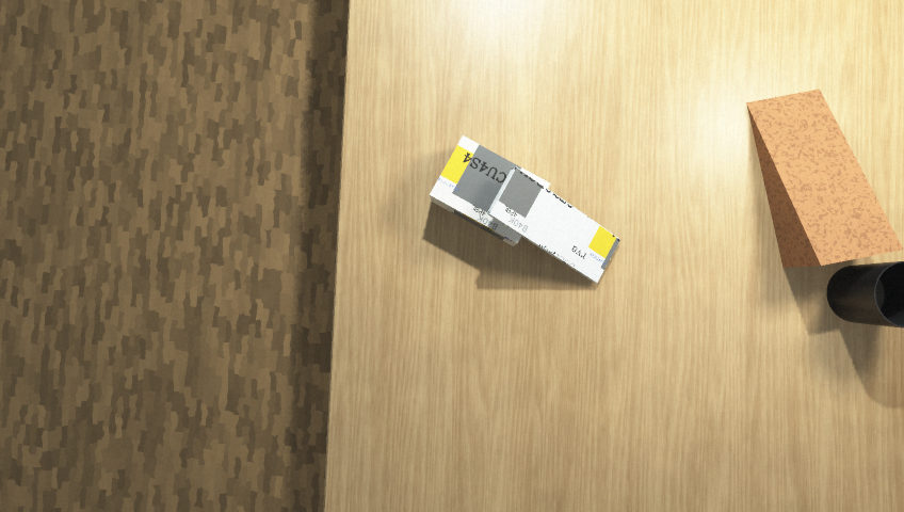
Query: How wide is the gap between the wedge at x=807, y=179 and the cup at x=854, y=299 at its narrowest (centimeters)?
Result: 1.0
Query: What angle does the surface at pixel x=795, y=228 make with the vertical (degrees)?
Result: 0
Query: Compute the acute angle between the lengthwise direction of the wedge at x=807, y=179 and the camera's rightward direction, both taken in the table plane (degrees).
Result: 79
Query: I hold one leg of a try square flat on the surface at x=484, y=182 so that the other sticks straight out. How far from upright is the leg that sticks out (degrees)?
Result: 0
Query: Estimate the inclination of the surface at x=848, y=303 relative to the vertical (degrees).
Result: 1
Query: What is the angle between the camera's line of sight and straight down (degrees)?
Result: 3
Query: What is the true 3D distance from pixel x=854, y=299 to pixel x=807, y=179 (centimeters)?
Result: 13.2
